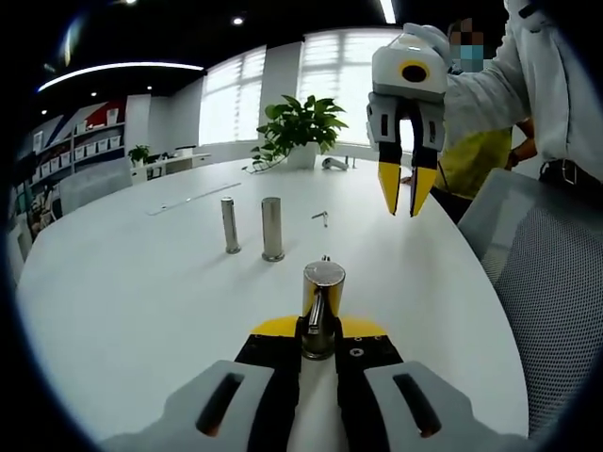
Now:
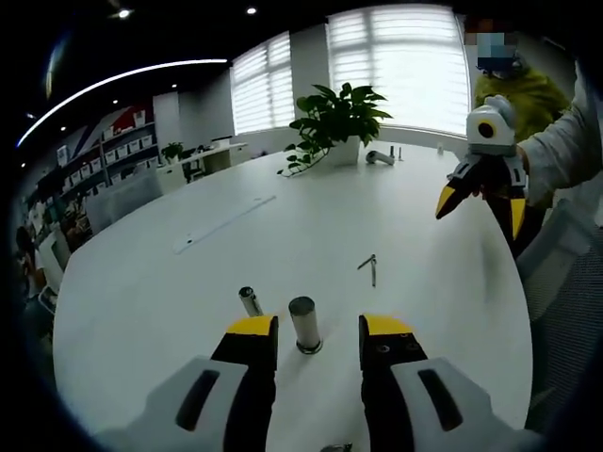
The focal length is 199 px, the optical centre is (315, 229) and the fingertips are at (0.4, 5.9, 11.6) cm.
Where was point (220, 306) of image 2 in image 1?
[189, 251]
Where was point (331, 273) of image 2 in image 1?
[290, 220]
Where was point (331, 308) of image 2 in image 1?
[290, 237]
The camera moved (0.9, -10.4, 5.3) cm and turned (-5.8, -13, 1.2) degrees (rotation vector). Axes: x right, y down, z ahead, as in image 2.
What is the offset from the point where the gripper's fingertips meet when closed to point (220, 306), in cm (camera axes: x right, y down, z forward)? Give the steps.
Match in image 1: (189, 251)
Lens distortion: too large to triangulate
Depth ≈ 21.4 cm
Right of the camera ≈ -11.7 cm
Down from the camera ≈ 9.5 cm
From the fingertips = (right, down, depth) - fingertips = (-11.7, 9.5, 21.4) - (0.4, 5.9, 11.6) = (-12.1, 3.6, 9.8) cm
Between the fingers? no
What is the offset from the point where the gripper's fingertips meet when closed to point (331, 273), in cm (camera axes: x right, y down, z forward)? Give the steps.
Match in image 1: (290, 220)
Lens distortion: small
Without the rotation = (290, 220) rotated by (5.8, 13, -1.2) degrees = (335, 200)
Disparity in y = 200 - 273 = -73 px
Pixels from centre = 200 - 229 = -29 px
Depth = (focal length * move down - pixels from centre * move ahead) / disparity = (199 * (-10.4) - (-29) * 5.3) / (-73) = (-2069.6 - (-153.7)) / (-73) = -1915.9 / (-73) = 26.2 cm
Right of the camera = (x - centre x) * depth / focal length = (331 - 315) * 26.2 / 199 = 2.1 cm
Down from the camera = (y - centre y) * depth / focal length = (273 - 229) * 26.2 / 199 = 5.8 cm
From the fingertips = (right, down, depth) - fingertips = (2.1, 5.8, 26.2) - (0.4, 5.9, 11.6) = (1.7, -0.1, 14.6) cm
Between the fingers? no
